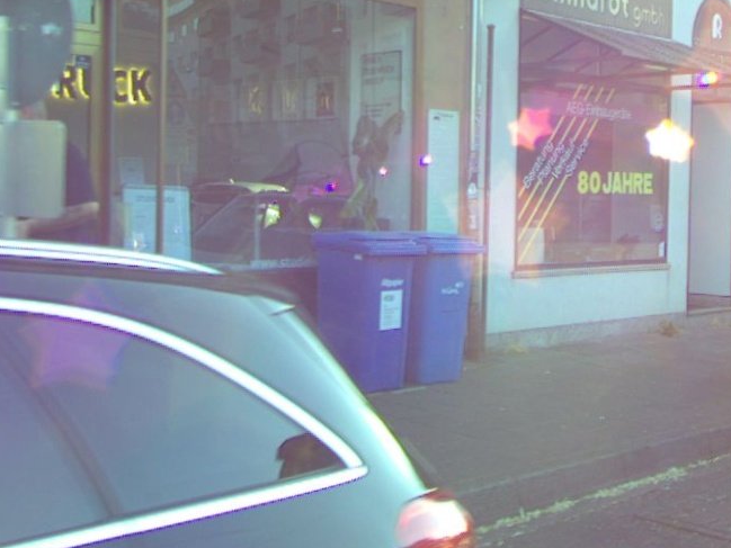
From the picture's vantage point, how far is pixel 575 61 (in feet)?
39.3

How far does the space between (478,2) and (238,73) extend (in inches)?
113

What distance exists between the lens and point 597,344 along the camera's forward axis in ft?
34.3

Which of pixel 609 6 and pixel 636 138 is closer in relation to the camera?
pixel 609 6

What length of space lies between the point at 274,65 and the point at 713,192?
5679 millimetres

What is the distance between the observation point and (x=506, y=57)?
9895mm

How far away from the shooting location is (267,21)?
1083cm

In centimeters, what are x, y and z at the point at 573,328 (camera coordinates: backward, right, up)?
(-1083, 190, -47)

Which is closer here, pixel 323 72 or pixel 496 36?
pixel 496 36

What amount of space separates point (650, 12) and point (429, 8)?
3466mm

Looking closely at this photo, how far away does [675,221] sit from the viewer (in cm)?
1211

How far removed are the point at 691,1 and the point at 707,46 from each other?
727mm

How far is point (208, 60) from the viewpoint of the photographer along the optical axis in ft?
37.6

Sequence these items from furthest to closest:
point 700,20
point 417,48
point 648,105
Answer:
point 700,20
point 648,105
point 417,48

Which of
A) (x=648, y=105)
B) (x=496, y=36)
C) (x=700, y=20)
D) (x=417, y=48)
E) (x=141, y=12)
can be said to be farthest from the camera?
(x=700, y=20)

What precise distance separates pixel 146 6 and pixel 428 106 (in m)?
3.58

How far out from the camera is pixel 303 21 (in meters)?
10.5

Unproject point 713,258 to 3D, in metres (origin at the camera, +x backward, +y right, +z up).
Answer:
(-13.58, 3.95, 0.19)

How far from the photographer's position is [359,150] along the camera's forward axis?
9.21 m

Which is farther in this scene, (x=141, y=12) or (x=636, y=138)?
(x=636, y=138)

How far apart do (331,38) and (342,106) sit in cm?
137

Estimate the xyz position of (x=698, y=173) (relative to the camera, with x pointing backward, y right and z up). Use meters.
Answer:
(-13.63, 3.82, 1.14)

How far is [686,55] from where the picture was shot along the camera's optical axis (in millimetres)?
10259
